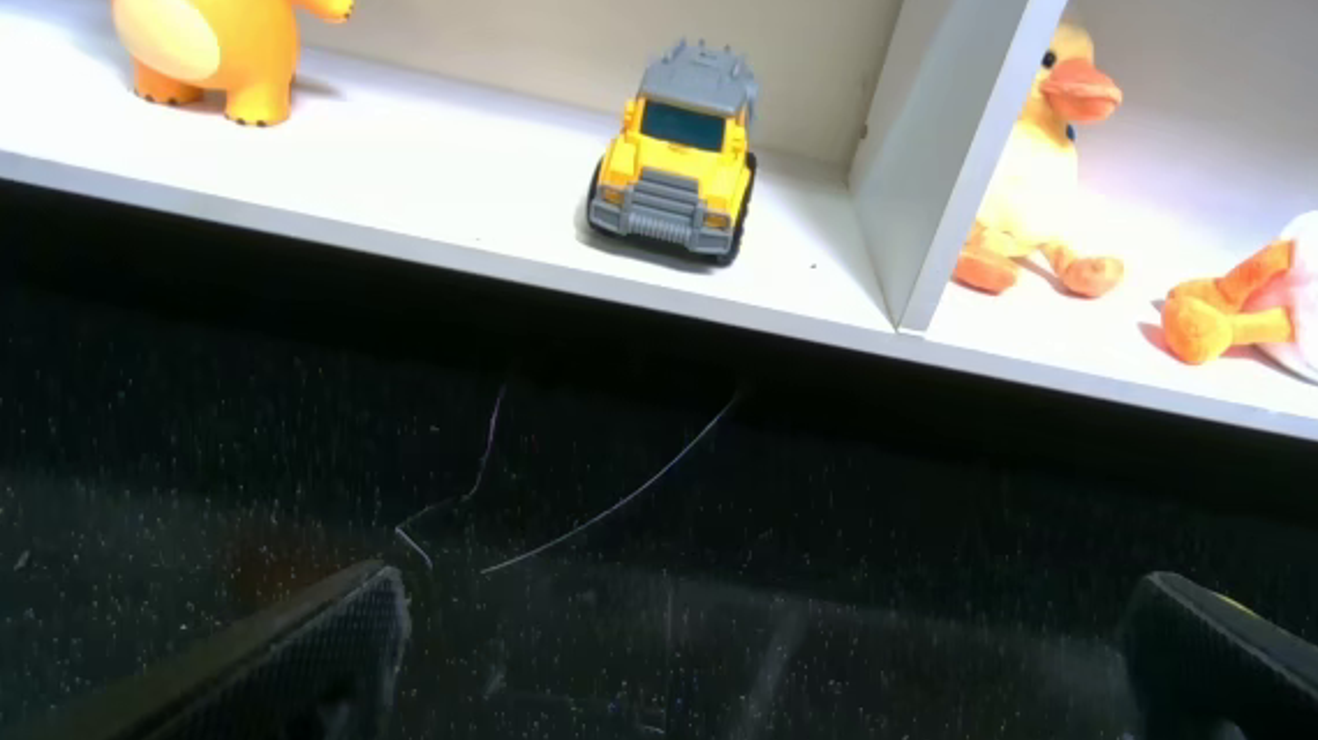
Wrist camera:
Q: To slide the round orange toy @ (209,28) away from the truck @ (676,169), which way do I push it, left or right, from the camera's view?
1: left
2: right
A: 1
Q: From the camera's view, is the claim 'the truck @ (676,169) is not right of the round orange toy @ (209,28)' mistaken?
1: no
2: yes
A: 2
